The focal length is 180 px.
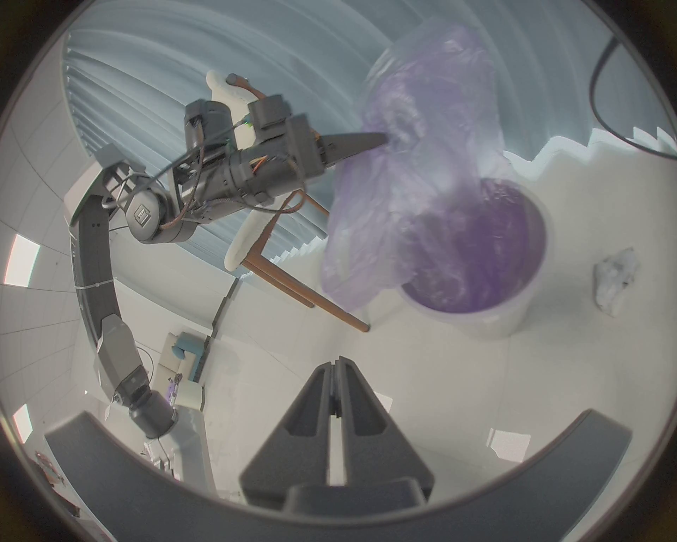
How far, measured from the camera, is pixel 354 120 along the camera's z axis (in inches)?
18.78
